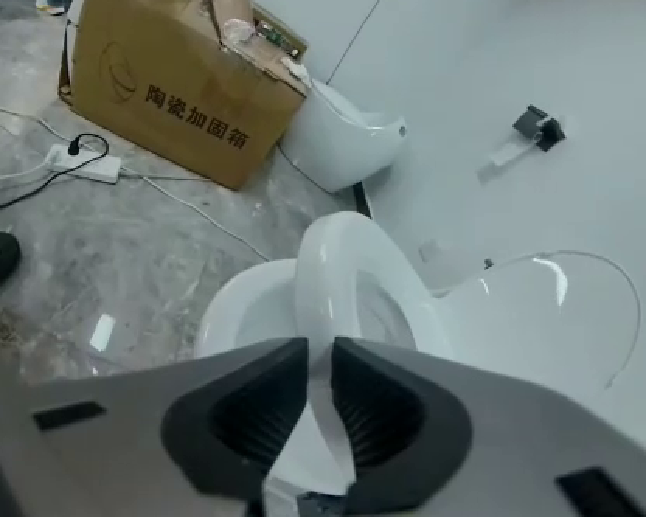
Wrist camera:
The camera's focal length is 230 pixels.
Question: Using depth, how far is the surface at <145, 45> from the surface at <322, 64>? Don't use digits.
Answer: one thousand three hundred eleven millimetres

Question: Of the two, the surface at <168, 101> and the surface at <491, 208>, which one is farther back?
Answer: the surface at <491, 208>

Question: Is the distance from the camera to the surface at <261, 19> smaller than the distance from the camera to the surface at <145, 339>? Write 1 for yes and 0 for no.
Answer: 0

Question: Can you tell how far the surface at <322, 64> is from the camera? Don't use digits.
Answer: one thousand three hundred six millimetres

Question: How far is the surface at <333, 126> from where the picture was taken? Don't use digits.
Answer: one thousand eighty-five millimetres

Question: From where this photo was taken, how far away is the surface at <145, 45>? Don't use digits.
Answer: three hundred eighty-four millimetres

